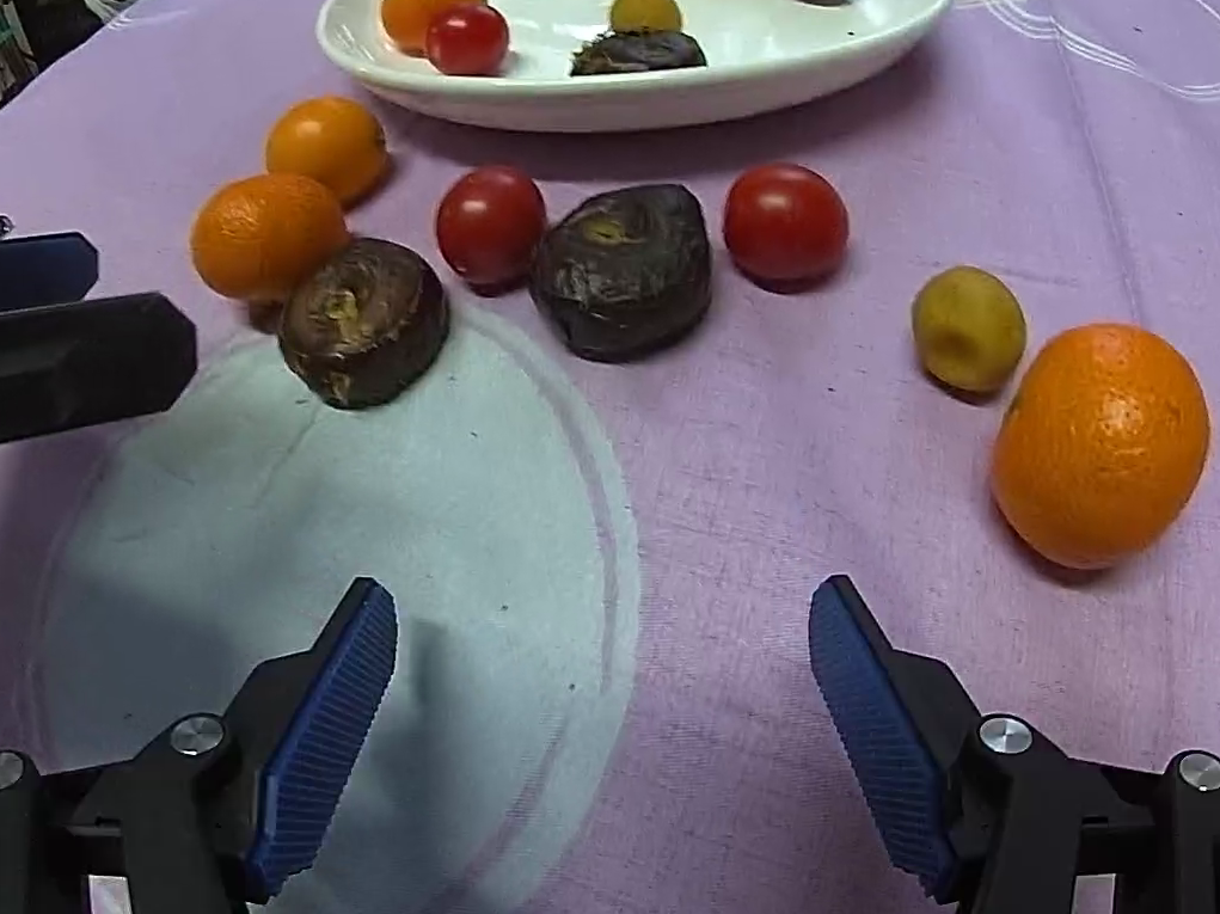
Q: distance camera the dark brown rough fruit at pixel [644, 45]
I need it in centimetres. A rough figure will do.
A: 20 cm
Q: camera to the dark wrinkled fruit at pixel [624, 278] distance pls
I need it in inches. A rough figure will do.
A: 6 in
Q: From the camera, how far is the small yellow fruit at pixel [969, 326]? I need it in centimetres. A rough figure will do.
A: 14 cm
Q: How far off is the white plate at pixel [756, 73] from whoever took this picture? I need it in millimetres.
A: 179 mm
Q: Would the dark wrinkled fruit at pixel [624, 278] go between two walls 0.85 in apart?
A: nope
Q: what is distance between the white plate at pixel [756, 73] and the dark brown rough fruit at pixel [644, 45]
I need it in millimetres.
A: 41 mm
